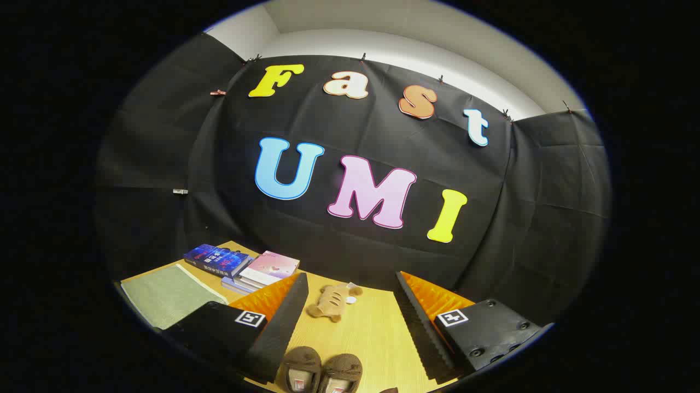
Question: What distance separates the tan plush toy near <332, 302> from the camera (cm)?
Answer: ~50.2cm

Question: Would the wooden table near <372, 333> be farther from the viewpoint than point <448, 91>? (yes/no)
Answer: no

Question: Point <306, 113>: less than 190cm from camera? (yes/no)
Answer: yes

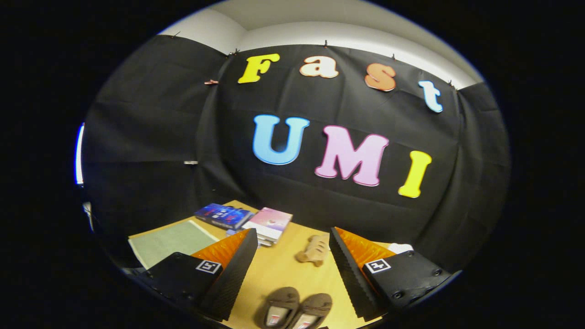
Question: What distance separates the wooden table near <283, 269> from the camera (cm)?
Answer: ~43.3cm

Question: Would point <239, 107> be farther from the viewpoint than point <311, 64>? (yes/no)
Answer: yes

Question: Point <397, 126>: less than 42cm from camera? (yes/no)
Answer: no

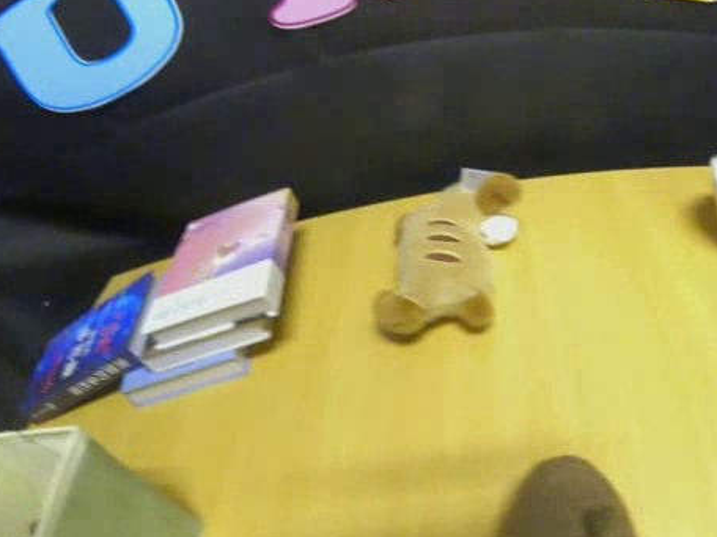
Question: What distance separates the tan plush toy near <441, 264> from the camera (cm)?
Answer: ~51.2cm

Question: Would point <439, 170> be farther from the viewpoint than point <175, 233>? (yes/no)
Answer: no

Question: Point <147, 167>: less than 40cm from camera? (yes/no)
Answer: no

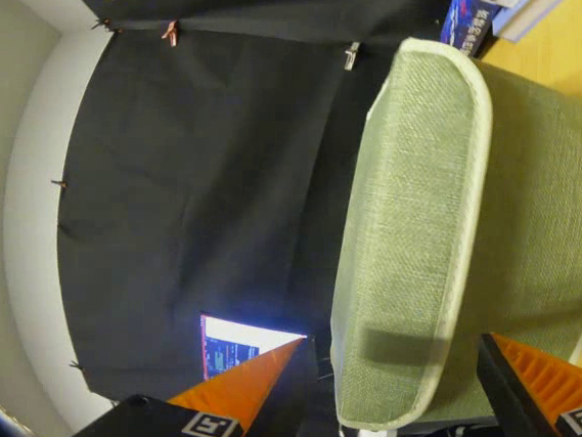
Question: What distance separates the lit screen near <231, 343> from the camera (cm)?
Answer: ~97.4cm

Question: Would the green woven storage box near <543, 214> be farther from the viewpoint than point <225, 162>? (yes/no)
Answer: no

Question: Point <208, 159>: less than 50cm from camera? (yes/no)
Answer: no

